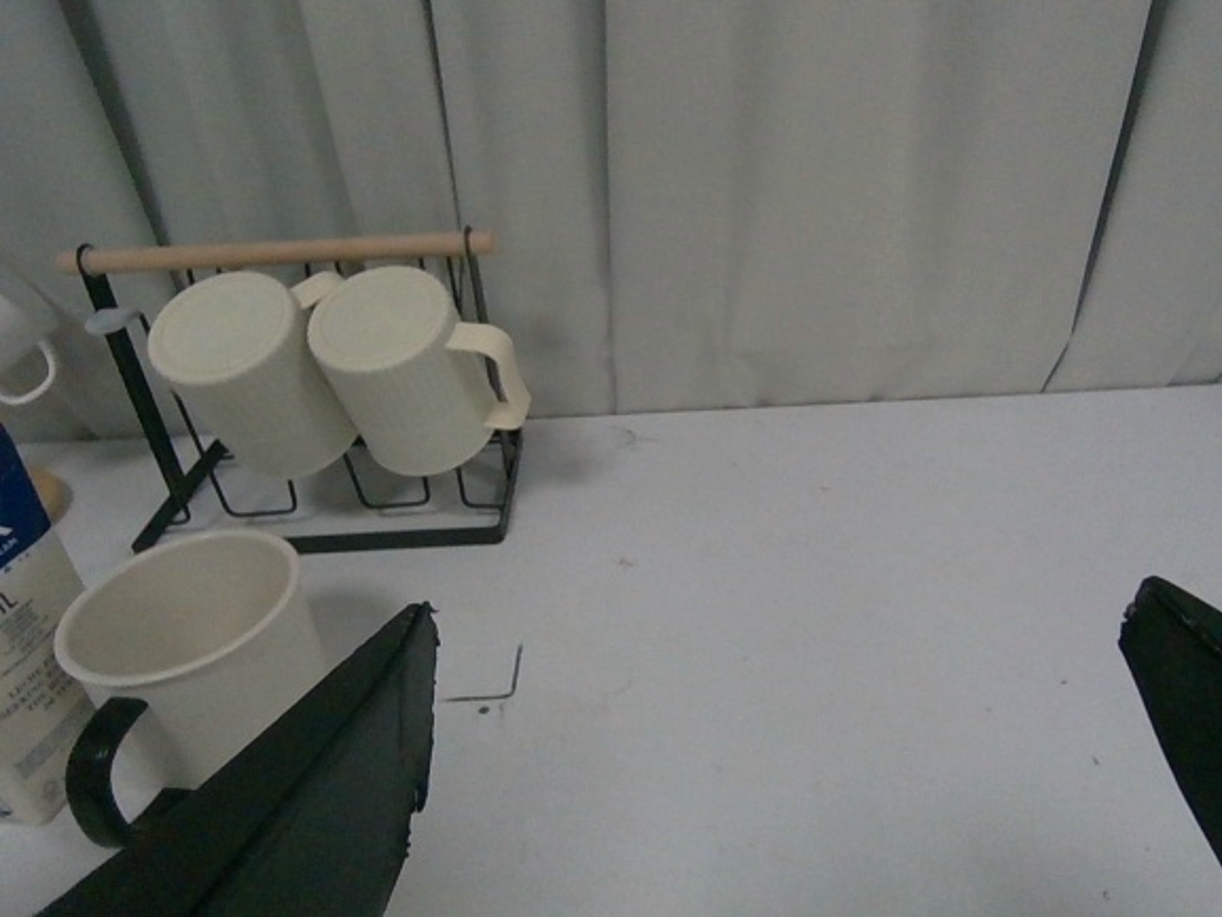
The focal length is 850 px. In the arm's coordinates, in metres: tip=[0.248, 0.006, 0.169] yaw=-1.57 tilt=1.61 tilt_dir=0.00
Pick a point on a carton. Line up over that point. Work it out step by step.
Carton: at (34, 644)
Going straight down, the gripper lands: below the picture
Offset right in the picture ≈ -0.277 m
Offset up in the picture ≈ 0.182 m
Picture right, in the arm's axes = (cos(yaw), sin(yaw)) = (cos(-1.57), sin(-1.57)) = (0.001, -1.000)
Picture up, in the arm's axes = (-sin(yaw), cos(yaw)) = (1.000, 0.001)
Move = offset right × picture right + offset up × picture up = -0.277 × (0.001, -1.000) + 0.182 × (1.000, 0.001) = (0.182, 0.277) m
New position = tip + move = (0.248, 0.006) + (0.182, 0.277) = (0.430, 0.283) m
Distance to move = √(0.182² + 0.277²) = 0.331 m
Already lined up (within 0.02 m)? 0.331 ≥ 0.02, so no
